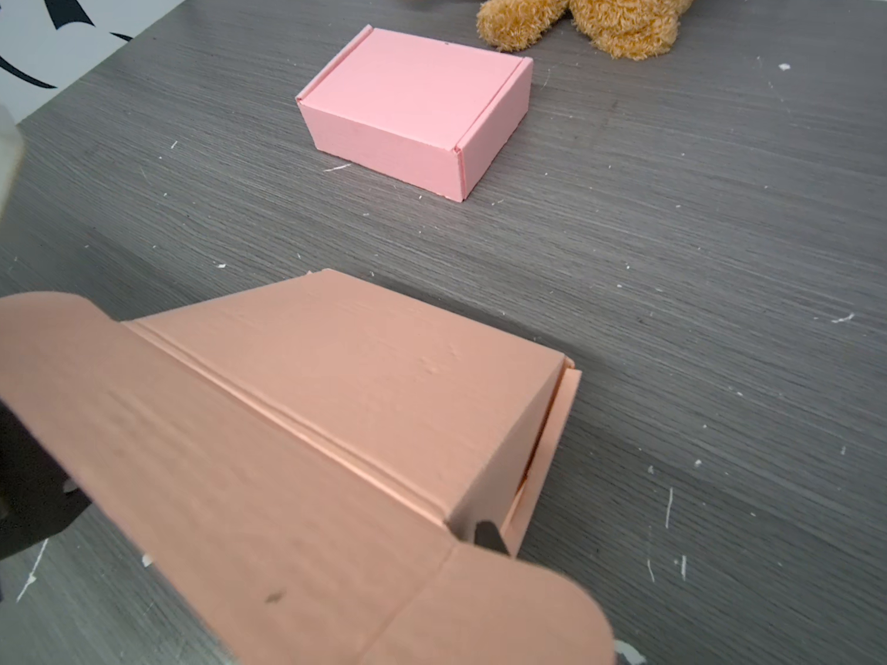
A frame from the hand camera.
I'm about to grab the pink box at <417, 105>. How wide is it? Best guess: 10.9 centimetres.
